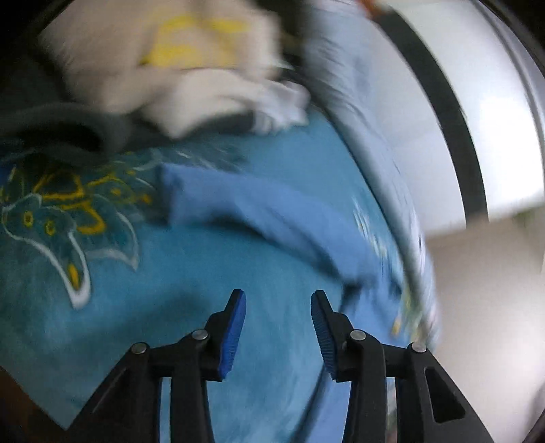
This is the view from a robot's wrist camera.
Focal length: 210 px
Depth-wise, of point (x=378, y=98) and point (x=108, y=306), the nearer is point (x=108, y=306).
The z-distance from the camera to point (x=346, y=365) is 6.5cm.
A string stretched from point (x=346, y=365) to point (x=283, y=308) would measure 11.9cm.
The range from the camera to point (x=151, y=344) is 9.5cm.
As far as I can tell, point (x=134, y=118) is 9.2cm from the camera.
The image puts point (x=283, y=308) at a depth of 18.1cm.
